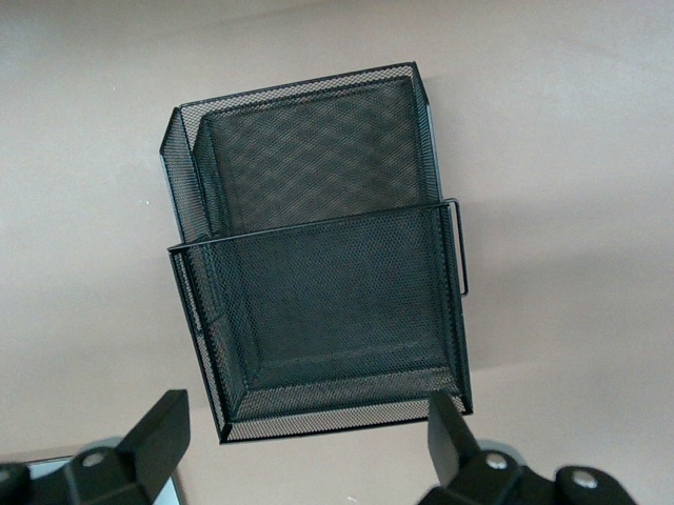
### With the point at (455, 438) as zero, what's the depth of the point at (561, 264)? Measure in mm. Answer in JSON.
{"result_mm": 376}

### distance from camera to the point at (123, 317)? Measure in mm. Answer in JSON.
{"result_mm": 538}

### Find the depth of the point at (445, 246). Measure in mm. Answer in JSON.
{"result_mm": 365}

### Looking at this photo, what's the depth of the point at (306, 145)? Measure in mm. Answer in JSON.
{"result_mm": 481}

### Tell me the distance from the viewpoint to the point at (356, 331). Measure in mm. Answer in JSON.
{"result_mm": 519}

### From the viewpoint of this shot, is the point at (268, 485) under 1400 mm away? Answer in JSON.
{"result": true}

